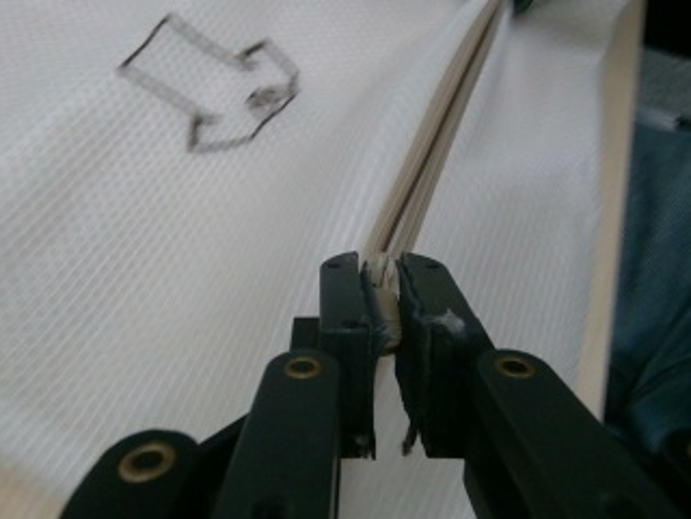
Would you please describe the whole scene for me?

A black two-fingered gripper reaches in from the bottom of the view, its jaws close together around a beige edge. Textured white material with beige trim covers most of the scene, and some dark blue material is visible at the right.

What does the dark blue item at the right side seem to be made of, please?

Fabric, possibly denim

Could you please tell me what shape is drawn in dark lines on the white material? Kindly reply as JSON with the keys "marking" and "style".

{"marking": "arrow", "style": "outline"}

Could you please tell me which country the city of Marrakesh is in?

Morocco

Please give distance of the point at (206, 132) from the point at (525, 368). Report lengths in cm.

Roughly 15.3 centimeters.

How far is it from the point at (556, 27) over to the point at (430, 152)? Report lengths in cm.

Roughly 12.1 centimeters.

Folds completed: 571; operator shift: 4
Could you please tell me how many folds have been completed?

571 folds have been completed.

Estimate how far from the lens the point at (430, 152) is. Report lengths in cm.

Roughly 18.3 centimeters.

